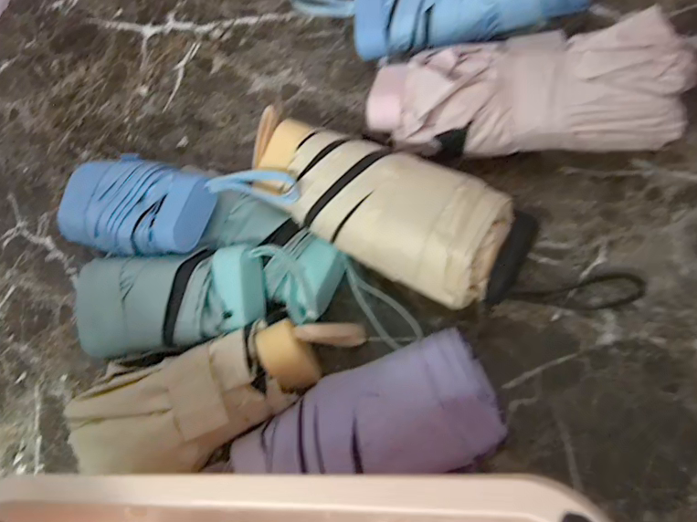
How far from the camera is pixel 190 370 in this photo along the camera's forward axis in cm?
38.0

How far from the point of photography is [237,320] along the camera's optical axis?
1.275ft

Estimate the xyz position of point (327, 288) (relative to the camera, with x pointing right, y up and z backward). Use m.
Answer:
(-0.017, -0.016, -0.411)

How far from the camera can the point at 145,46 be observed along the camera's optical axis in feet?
1.88

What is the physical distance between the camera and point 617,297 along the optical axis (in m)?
0.38

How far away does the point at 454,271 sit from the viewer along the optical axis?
0.34m

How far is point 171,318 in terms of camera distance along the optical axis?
0.40 metres

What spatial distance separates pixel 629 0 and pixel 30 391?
52.3cm

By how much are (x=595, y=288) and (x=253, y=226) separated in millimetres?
211

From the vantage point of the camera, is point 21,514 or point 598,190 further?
point 598,190

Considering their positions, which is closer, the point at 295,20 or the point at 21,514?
the point at 21,514

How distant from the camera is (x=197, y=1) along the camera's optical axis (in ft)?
1.87

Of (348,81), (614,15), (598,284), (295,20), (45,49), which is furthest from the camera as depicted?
(45,49)

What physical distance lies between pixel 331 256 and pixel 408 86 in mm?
113

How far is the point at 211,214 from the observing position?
1.432 ft

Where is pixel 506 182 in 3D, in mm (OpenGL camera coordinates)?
(98, 49, -419)

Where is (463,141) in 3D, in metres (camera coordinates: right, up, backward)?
(0.068, 0.070, -0.395)

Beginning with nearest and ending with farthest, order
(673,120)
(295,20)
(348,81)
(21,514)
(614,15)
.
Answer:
(21,514) < (673,120) < (614,15) < (348,81) < (295,20)

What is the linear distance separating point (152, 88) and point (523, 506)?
46.7cm

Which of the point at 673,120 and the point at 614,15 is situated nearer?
the point at 673,120

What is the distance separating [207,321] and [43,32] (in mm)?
451

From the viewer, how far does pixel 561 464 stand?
14.19 inches

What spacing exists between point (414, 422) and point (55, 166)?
16.51 inches
